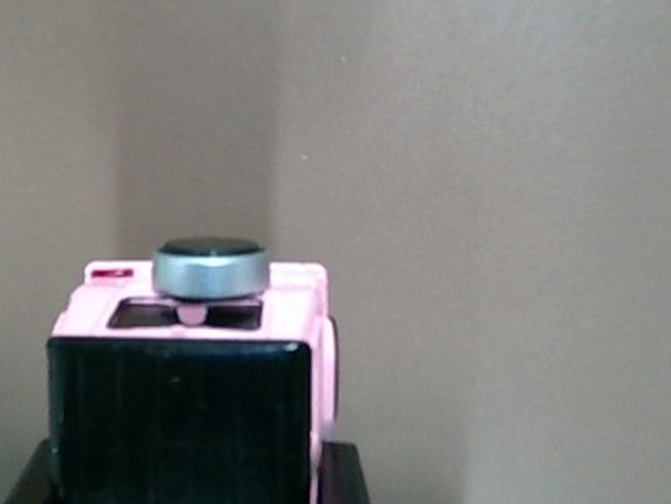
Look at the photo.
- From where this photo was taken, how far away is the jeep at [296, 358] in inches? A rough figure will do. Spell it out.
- Five inches.
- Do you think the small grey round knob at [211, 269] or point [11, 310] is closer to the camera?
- The small grey round knob at [211, 269].
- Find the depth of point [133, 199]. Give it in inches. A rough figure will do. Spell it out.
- Ten inches.
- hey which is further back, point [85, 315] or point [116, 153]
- Point [116, 153].
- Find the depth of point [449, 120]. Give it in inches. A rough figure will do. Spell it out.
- Ten inches.
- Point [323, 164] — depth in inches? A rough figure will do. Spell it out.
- Ten inches.
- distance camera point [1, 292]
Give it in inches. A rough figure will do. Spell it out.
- Ten inches.
